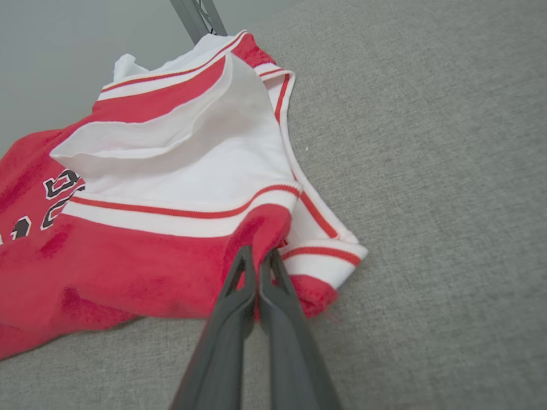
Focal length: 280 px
The distance from the spot at pixel (472,31) to the shoulder at (261,250) is 17.5 centimetres.
The depth at the shoulder at (261,250) is 9.4 centimetres.
From the viewpoint of this photo, the spot at pixel (472,31) is 16.6 centimetres away.
